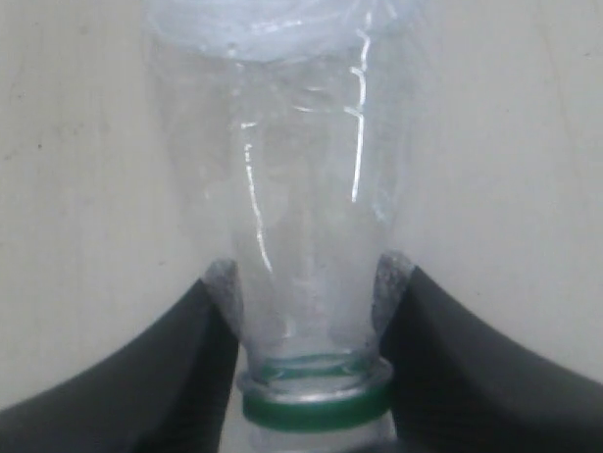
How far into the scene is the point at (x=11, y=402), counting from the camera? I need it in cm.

about 14.8 cm

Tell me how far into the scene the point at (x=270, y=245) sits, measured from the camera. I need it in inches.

about 5.3 in

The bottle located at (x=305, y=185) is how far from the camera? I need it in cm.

about 13.8 cm

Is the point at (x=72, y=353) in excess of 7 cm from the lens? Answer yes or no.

yes

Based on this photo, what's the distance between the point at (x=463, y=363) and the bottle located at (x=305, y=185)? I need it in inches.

about 2.9 in

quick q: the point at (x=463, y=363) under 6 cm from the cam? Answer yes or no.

no

